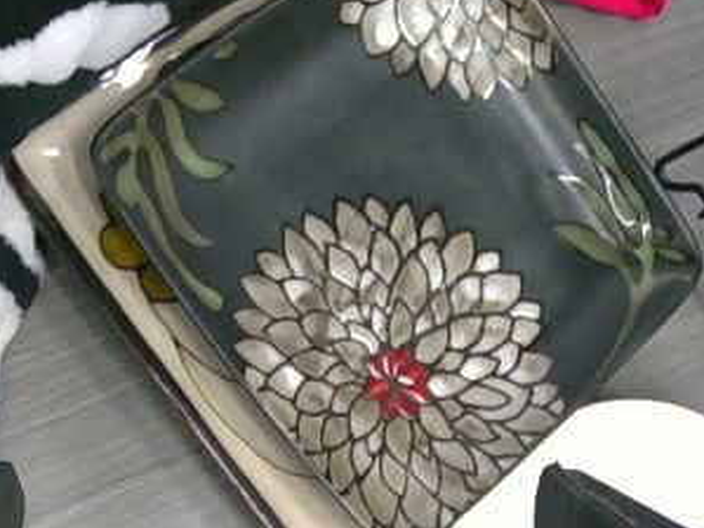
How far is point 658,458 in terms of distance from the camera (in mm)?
414

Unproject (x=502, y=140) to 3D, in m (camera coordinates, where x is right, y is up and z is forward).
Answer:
(0.061, 0.049, 0.390)

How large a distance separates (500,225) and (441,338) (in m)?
0.055

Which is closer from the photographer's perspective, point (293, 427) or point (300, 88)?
point (293, 427)

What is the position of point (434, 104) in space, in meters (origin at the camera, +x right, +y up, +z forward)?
(0.033, 0.063, 0.383)

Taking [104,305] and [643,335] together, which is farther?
[643,335]

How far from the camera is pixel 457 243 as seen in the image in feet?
1.239

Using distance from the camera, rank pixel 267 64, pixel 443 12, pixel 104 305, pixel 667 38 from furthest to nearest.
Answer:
pixel 667 38, pixel 443 12, pixel 267 64, pixel 104 305

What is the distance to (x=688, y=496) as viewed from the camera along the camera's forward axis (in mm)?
418

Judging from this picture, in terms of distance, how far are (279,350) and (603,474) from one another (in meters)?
0.163

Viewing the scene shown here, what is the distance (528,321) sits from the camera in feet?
1.251

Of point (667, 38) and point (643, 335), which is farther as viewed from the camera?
point (667, 38)

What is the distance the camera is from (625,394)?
43.4 centimetres

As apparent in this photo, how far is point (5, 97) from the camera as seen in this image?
267 millimetres

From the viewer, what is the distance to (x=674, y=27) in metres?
0.480

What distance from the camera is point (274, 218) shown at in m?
0.347

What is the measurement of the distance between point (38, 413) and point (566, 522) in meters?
0.256

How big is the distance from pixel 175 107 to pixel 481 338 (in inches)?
5.85

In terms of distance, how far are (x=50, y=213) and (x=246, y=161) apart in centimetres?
7.3

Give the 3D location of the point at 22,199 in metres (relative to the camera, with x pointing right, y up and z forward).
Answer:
(-0.115, 0.022, 0.320)

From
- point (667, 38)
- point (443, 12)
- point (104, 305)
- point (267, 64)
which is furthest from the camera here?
point (667, 38)

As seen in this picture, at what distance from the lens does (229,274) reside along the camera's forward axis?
33.4cm

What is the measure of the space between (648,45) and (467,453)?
23.6cm
